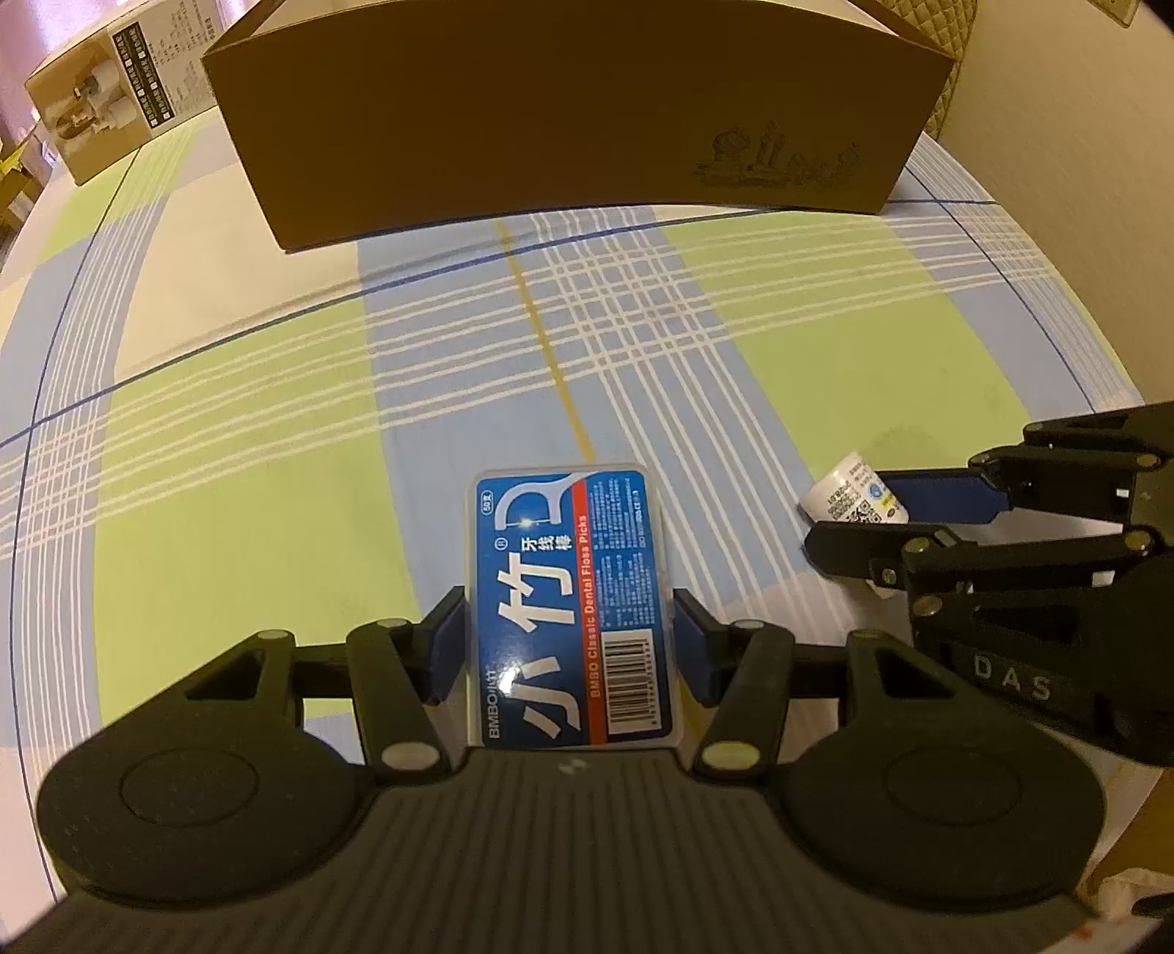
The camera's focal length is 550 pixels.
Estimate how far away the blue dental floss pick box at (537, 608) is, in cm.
14.0
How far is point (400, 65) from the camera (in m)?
0.162
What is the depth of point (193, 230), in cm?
24.9
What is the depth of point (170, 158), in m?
0.290
